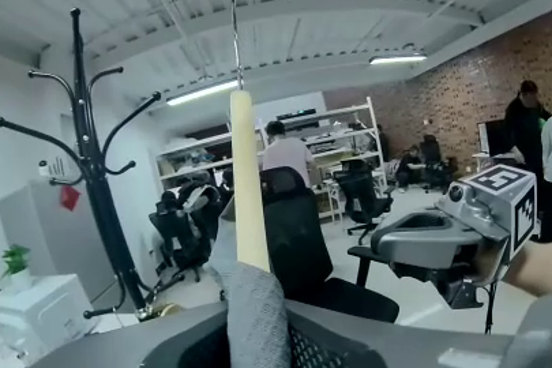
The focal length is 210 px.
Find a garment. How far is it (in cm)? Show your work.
Position in the image: (286, 151)
Edges: (266, 148), (307, 164)
Apparent size = sqrt((307 - 266)^2 + (164 - 148)^2) = 44 px
True size: about 42.1 cm
Distance = focal length * true size / apparent size = 210 * 42.1 / 44 = 200.9 cm
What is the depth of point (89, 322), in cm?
64.5
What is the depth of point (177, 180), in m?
3.518
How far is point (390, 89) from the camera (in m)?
4.256
